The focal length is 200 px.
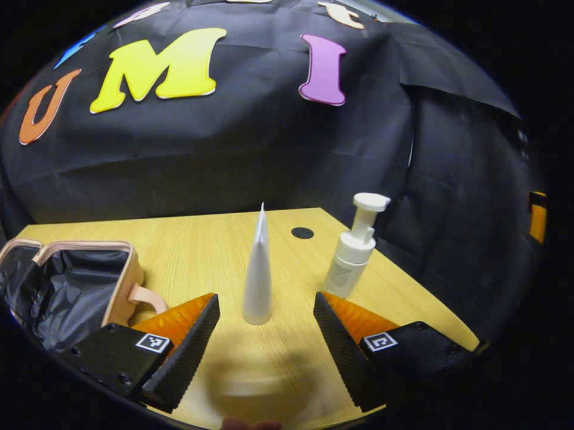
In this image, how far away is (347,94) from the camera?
47.2cm

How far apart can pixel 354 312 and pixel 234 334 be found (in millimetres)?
159

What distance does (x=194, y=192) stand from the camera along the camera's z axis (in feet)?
1.469

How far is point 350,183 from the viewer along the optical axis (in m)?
0.629

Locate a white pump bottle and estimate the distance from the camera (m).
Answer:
(352, 257), 0.200 m

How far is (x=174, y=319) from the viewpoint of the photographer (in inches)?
3.34

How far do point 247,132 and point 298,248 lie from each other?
1.108 ft

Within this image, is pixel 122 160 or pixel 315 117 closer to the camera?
pixel 122 160

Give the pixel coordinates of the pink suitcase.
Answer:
(68, 280)

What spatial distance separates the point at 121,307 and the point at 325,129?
63.7 centimetres

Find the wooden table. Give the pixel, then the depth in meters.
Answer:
[200,239], 0.371 meters

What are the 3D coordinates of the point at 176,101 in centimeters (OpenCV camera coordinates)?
(-25.3, -31.3, 32.1)

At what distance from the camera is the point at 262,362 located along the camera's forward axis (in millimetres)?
147

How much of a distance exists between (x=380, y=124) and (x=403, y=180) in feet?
0.914

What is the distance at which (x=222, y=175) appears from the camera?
0.460 metres

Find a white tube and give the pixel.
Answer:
[256, 269]

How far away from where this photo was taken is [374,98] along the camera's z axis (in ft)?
1.617

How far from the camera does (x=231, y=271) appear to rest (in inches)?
11.60

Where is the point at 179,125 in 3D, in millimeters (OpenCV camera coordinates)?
(-248, -245, 353)

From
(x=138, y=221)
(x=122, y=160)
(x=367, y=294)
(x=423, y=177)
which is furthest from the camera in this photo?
(x=423, y=177)

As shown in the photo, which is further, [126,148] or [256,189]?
[256,189]
